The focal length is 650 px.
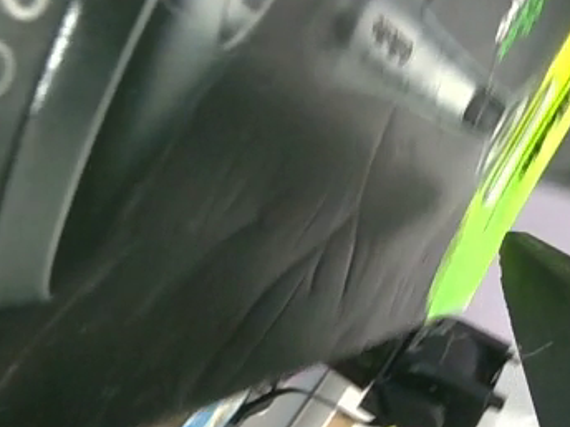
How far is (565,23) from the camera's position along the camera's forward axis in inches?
5.06

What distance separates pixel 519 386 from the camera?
46.3 cm

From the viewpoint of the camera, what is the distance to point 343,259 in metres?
0.105

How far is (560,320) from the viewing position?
0.372ft

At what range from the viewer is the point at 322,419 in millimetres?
895

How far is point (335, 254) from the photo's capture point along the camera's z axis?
102mm

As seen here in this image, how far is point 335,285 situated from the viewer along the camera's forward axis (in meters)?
0.108

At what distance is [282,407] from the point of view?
728 millimetres
